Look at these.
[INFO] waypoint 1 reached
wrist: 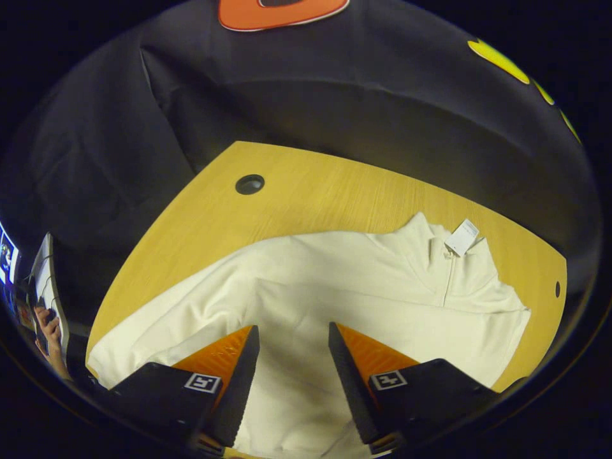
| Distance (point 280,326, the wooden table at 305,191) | 25 centimeters. |
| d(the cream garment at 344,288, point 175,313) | 21 centimeters. |
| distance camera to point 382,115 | 29 centimeters. |
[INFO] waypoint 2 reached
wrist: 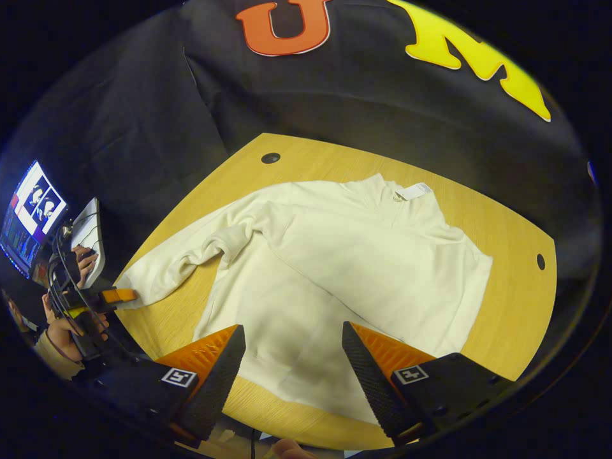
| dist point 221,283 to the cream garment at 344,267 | 21 centimeters. |
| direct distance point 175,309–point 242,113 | 74 centimeters. |
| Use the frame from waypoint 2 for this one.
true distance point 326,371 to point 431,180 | 54 centimeters. |
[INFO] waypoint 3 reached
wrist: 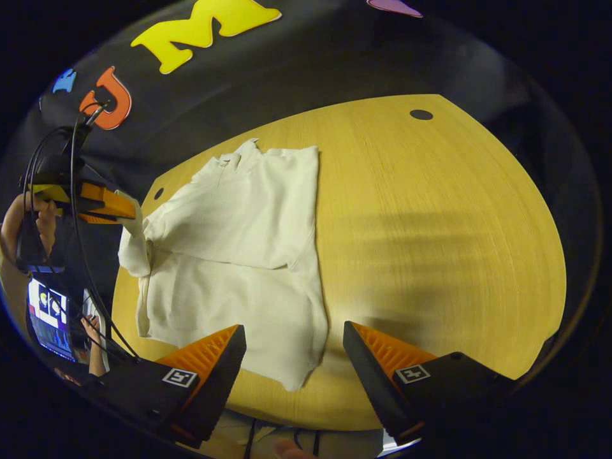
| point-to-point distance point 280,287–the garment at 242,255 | 8 centimeters. |
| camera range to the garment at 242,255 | 29 centimeters. |
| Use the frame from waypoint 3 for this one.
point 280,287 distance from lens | 25 centimeters. |
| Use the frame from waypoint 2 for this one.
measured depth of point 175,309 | 30 centimeters. |
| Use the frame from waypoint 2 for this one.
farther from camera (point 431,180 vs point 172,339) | Point 431,180. |
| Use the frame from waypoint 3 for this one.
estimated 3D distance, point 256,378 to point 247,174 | 42 centimeters. |
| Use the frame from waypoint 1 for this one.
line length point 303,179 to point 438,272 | 29 centimeters. |
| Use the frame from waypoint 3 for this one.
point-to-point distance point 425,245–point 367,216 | 9 centimeters. |
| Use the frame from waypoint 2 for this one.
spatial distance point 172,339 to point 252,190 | 42 centimeters. |
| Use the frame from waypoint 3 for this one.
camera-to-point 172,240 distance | 38 centimeters. |
